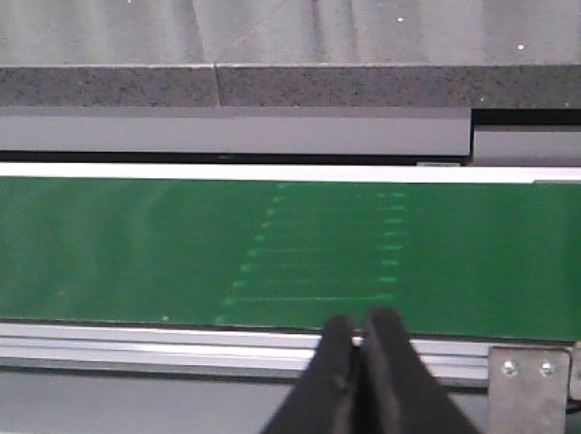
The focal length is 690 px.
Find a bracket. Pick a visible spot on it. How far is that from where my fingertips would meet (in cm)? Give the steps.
Where the fingertips would meet: at (369, 364), depth ~ 11.7 cm
Bracket: at (526, 375), depth ~ 29.1 cm
Forward = object depth - fingertip depth = 29.1 - 11.7 = 17.4 cm
Right of the fingertips ~ 6.7 cm
Down from the fingertips ~ 5.2 cm
Straight-line distance = sqrt(forward**2 + right**2 + down**2) = sqrt(17.4**2 + 6.7**2 + 5.2**2) = 19.4 cm
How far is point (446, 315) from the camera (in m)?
0.31
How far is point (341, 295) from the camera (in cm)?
32.7
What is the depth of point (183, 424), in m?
0.36
